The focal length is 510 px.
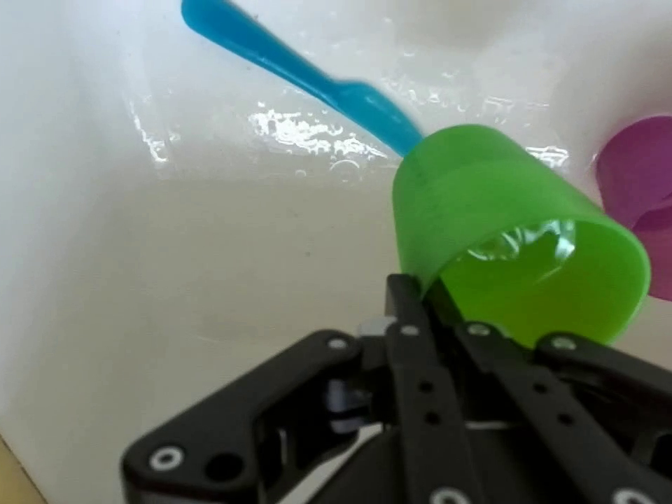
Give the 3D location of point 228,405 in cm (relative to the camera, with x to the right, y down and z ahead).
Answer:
(-2.1, 2.9, 9.7)

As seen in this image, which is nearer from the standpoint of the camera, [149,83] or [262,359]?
[149,83]

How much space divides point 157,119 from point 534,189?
0.808ft

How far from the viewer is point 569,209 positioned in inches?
5.83

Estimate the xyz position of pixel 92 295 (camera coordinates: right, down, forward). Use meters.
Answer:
(-0.160, 0.028, 0.332)

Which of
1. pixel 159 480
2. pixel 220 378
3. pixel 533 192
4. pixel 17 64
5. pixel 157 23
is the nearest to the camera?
pixel 159 480

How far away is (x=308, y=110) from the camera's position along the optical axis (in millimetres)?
309

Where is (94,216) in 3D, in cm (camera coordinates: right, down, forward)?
(-15.5, -2.3, 32.4)

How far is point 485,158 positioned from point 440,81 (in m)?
0.131

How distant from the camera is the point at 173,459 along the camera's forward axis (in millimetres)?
84

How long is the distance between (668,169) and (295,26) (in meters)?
0.198

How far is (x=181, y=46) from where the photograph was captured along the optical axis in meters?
0.291

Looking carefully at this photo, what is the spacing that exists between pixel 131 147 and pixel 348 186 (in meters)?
0.145

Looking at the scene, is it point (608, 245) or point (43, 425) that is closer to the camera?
point (608, 245)

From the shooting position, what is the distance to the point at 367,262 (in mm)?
377

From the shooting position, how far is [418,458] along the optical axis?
0.077 m

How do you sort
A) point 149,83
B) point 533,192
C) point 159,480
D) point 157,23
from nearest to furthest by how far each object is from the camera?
point 159,480
point 533,192
point 157,23
point 149,83

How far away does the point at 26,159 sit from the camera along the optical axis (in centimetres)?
26.0

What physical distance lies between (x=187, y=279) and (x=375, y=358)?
0.307 m

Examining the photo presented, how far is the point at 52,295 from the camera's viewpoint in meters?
0.293

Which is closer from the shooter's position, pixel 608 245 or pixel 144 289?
pixel 608 245

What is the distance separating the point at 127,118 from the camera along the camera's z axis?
0.321 meters

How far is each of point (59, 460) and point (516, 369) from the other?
1.056ft
